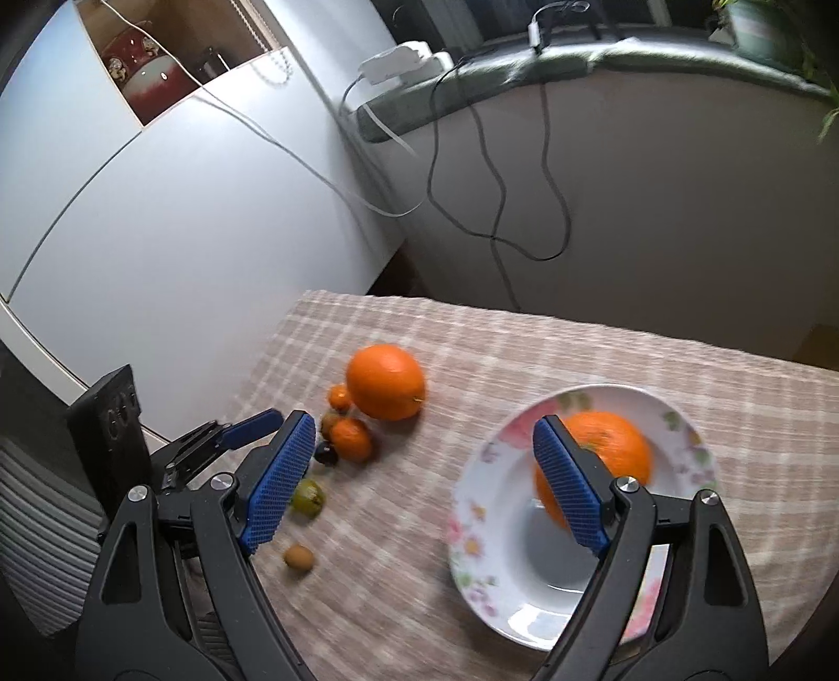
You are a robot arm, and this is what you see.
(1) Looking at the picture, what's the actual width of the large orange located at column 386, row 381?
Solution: 6.6 centimetres
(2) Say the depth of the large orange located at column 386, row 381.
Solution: Looks like 25.4 centimetres.
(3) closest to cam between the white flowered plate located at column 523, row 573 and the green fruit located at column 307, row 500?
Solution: The closer one is the white flowered plate.
